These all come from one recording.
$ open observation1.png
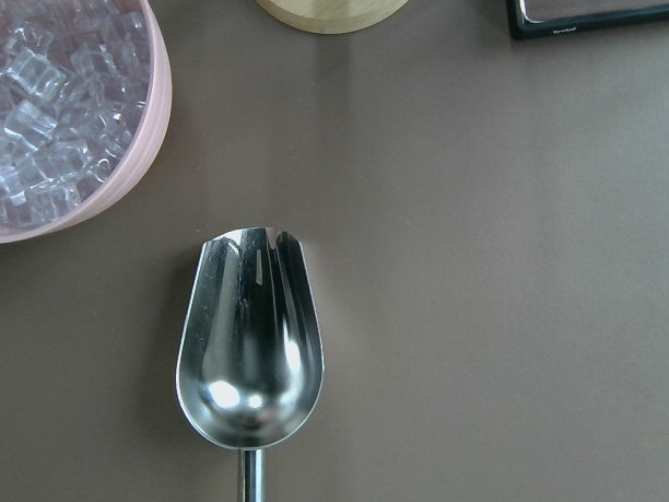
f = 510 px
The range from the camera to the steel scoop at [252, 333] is 13.8 inches.
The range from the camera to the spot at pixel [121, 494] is 15.0 inches.
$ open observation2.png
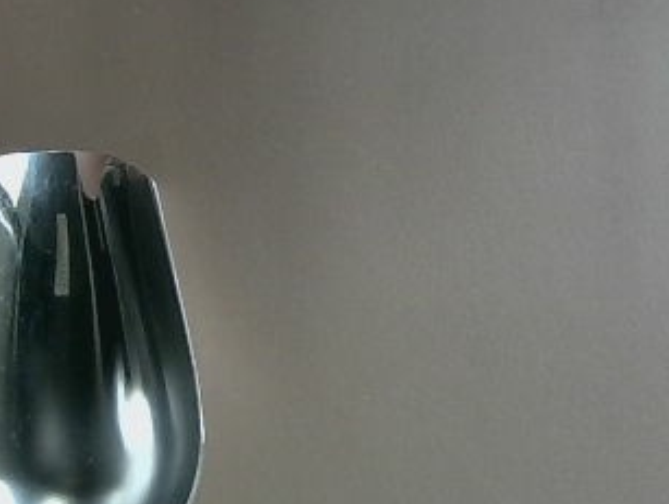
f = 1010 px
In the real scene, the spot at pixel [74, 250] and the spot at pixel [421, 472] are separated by 5.8 inches, point to point.
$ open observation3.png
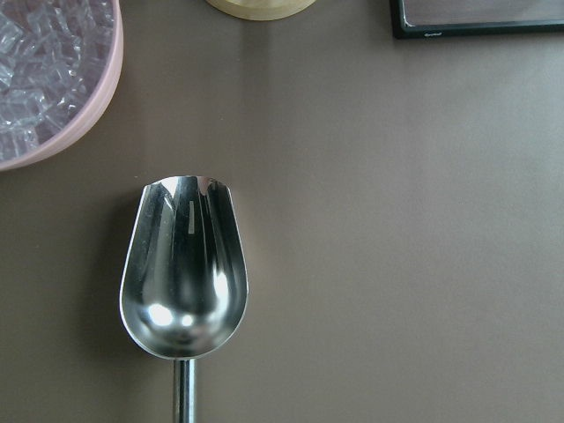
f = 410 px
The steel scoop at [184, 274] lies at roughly 13.1 inches from the camera.
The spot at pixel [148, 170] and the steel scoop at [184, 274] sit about 3.9 inches from each other.
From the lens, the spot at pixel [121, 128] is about 14.0 inches away.
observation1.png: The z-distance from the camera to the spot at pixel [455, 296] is 14.2 inches.
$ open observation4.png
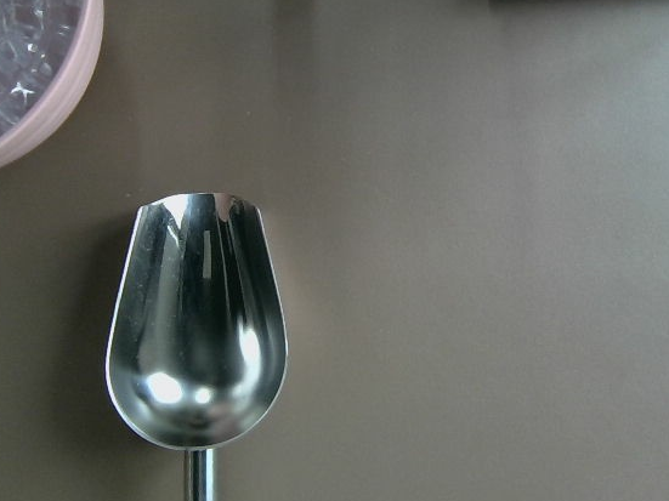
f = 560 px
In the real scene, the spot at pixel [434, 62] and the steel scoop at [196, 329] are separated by 8.9 inches, point to point.
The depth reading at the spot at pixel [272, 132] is 14.2 inches.
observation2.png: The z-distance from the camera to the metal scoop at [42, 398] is 12.9 inches.
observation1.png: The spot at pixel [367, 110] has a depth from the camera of 14.6 inches.
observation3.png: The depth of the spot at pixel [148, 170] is 14.1 inches.
